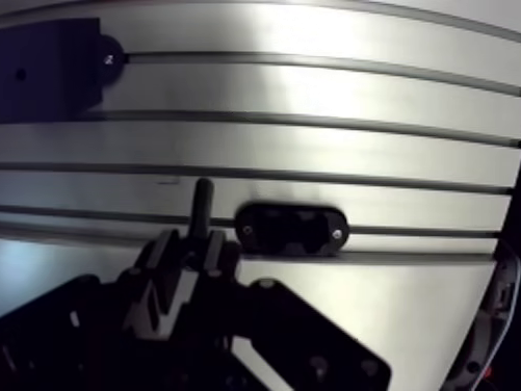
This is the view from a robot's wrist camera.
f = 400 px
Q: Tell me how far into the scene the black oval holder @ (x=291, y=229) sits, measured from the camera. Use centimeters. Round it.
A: 35 centimeters
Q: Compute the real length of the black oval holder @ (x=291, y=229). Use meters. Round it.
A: 0.10 meters
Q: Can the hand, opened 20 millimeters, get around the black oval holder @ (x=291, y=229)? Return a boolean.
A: False
